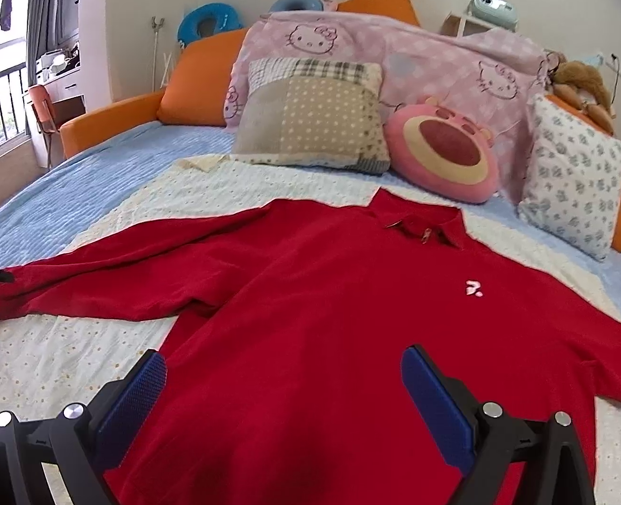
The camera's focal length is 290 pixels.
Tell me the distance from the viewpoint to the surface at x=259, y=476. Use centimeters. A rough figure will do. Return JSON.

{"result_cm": 18}

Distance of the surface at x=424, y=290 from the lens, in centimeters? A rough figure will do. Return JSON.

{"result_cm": 37}

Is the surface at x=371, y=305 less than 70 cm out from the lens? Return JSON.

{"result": true}

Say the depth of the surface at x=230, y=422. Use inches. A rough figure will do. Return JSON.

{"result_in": 9}

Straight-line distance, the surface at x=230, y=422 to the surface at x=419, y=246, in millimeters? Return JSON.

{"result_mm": 376}

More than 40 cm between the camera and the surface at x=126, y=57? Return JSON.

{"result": true}

